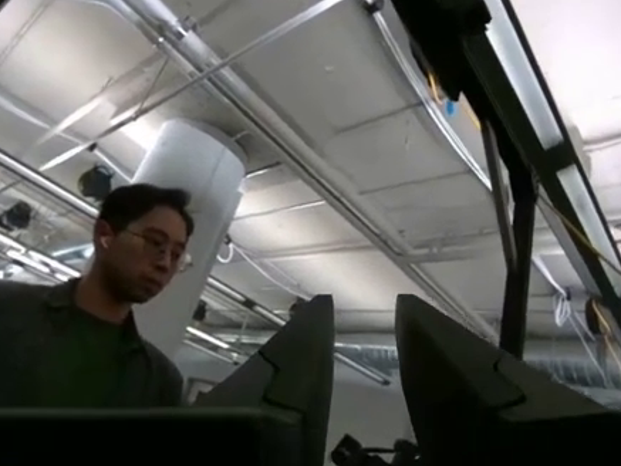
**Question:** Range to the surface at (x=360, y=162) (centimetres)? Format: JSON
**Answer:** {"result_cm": 288.9}

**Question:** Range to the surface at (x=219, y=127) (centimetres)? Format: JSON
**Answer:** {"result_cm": 305.0}

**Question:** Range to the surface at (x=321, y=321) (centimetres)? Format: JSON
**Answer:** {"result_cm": 8.9}

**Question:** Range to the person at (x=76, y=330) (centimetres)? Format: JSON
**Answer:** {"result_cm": 84.2}

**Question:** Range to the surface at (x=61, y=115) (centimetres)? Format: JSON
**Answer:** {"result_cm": 351.8}

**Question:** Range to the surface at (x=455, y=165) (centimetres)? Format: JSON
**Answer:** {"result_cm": 261.1}

